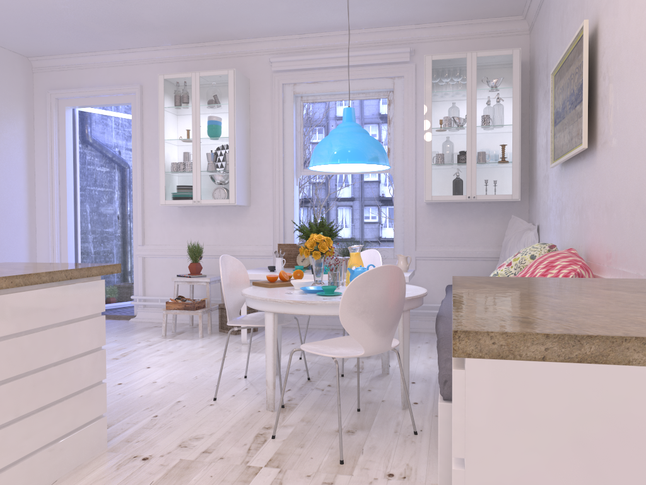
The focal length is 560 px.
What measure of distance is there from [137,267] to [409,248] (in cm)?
299

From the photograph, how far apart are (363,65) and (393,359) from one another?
291 centimetres

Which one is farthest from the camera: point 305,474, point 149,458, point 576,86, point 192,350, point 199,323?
point 199,323

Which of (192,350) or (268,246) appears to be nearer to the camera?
(192,350)

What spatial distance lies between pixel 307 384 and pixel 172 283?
292 cm

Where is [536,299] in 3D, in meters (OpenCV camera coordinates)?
(0.49, 0.13, 1.30)

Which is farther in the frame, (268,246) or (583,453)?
(268,246)

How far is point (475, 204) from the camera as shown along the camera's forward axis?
5306 mm

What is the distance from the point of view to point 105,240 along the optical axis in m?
6.85

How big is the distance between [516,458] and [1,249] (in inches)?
246

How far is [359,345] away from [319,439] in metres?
0.49

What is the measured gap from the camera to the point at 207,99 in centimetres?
547

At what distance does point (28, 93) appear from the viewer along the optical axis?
6283 millimetres

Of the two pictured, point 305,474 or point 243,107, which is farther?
point 243,107

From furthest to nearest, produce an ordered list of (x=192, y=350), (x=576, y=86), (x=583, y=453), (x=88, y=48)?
(x=88, y=48), (x=192, y=350), (x=576, y=86), (x=583, y=453)

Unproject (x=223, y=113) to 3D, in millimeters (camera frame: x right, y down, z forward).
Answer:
(-971, -1246, 5431)

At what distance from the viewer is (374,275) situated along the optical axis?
2.47 m

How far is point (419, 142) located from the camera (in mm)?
5410

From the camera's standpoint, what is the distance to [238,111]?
548cm

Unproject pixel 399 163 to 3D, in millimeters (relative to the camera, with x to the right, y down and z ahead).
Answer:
(747, -771, 5494)

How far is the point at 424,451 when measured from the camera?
2.53 m

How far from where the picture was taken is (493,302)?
126 centimetres

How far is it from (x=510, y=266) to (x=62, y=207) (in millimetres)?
5097
